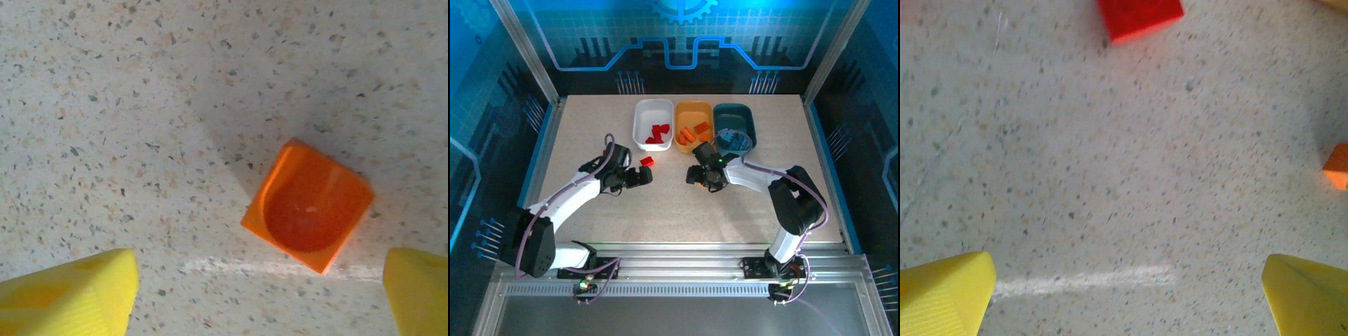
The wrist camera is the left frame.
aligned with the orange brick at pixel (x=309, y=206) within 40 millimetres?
yes

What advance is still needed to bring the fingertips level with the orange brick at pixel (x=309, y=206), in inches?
0.7 inches

